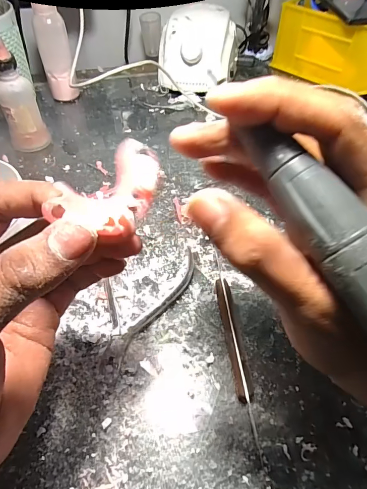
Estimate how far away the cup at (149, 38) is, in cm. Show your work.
Edge pixels: (149, 11), (153, 59)
Real size ≈ 7.2 cm
Size in pixels = √((153 − 149)² + (59 − 11)²) = 48 px
Focal length ≈ 340 px
Distance from the camera = focal length × real size ÷ size in pixels = 340 × 7.2 ÷ 48 = 51.0 cm
